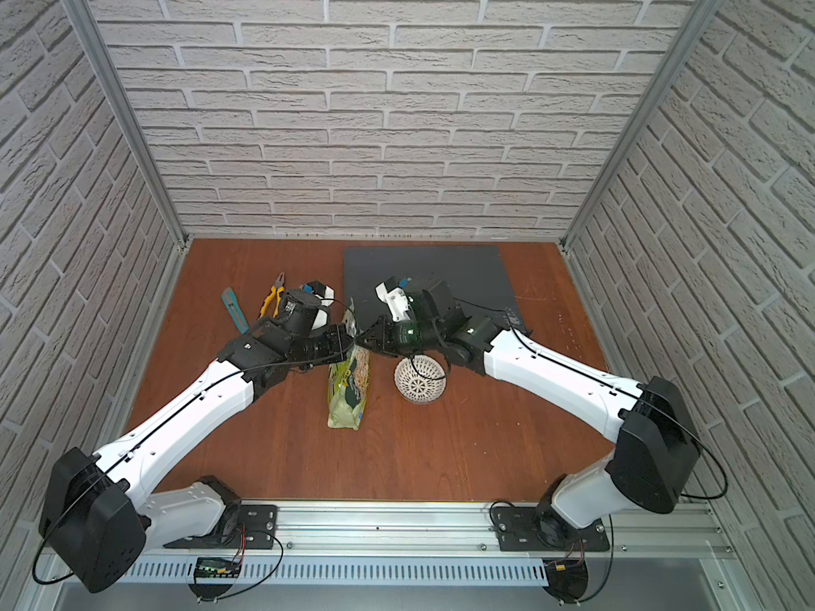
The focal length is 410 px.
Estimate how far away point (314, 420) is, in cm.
88.9
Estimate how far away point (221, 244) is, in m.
1.23
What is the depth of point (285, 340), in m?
0.59
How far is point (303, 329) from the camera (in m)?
0.61
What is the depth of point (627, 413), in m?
0.45
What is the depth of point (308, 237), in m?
1.26
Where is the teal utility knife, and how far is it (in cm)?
(233, 303), 106.5 cm
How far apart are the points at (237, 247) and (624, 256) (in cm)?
104.6
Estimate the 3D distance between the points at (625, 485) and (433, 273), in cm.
68.8
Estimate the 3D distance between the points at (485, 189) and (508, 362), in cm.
70.9
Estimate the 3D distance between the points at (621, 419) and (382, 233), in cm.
89.8
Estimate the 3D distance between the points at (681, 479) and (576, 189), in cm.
86.1
